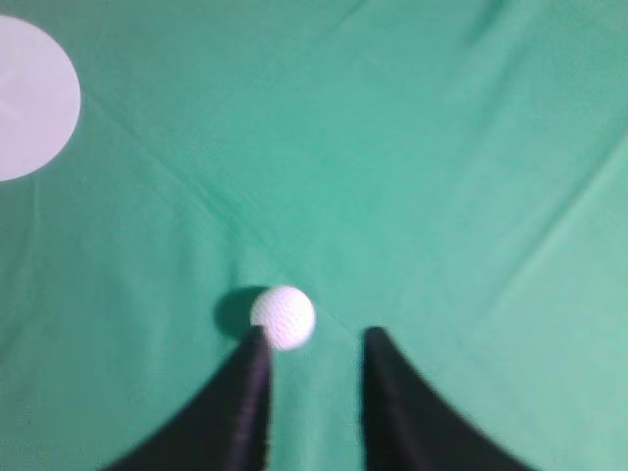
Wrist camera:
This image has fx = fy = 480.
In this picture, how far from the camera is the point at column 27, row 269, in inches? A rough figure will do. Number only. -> 13
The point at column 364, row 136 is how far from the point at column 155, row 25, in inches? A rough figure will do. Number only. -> 7
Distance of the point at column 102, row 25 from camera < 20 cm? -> No
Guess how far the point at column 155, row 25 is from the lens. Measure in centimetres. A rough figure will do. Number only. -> 37
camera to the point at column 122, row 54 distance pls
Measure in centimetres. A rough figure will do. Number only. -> 36
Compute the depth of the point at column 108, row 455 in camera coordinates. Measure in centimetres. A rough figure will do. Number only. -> 31
